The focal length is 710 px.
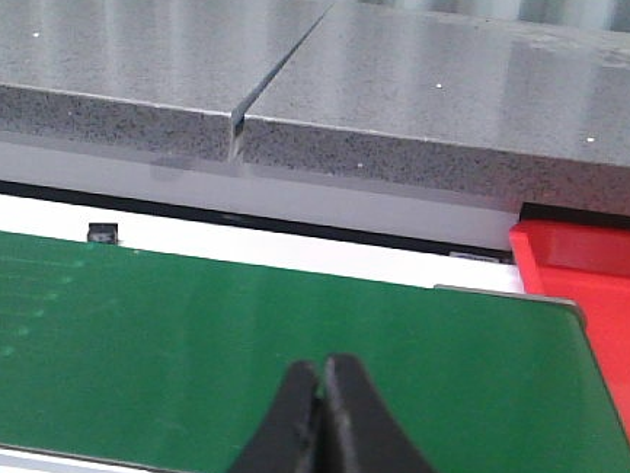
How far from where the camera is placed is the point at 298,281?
37.3 cm

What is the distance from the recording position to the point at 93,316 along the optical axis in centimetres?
33.0

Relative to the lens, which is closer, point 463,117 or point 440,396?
point 440,396

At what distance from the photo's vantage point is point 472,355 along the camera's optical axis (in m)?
0.33

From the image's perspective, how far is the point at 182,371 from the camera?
0.988ft

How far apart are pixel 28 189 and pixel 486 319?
0.41m

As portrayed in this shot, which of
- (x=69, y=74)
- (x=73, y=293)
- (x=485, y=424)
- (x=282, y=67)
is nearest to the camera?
(x=485, y=424)

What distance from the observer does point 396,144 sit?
1.700 ft

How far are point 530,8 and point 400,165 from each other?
57.1 cm

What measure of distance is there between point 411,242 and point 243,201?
13.8cm

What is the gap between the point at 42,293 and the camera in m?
0.34

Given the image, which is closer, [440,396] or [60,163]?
[440,396]

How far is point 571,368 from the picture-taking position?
0.33 metres

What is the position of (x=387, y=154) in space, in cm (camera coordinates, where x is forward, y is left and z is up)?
(52.3, -5.3, 6.0)

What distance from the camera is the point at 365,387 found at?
10.2cm

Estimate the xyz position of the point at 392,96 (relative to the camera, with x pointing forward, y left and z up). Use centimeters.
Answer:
(60.3, -6.5, 11.8)

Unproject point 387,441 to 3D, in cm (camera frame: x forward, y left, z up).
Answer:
(8.7, -0.9, -2.5)

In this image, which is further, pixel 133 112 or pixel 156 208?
pixel 156 208

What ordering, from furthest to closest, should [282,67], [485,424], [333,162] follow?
[282,67] → [333,162] → [485,424]

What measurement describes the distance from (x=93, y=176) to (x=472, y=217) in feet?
0.99

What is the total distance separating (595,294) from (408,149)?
172mm

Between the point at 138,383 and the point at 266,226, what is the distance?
0.977 ft

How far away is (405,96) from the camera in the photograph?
0.61 metres
